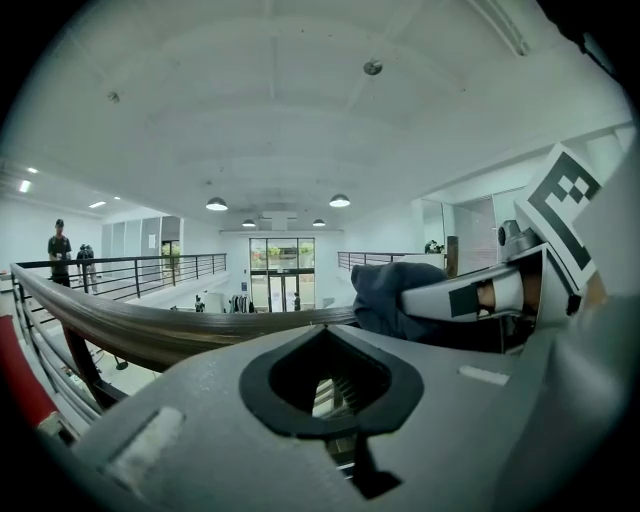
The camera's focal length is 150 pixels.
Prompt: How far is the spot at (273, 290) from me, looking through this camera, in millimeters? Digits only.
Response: 7603

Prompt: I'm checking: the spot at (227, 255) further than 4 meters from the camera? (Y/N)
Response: Y

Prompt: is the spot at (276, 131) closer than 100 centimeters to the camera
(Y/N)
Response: N

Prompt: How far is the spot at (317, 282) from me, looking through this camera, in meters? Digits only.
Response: 7.995

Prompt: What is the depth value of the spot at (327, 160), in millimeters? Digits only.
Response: 3577

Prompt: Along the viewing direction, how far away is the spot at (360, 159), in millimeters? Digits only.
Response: 3498

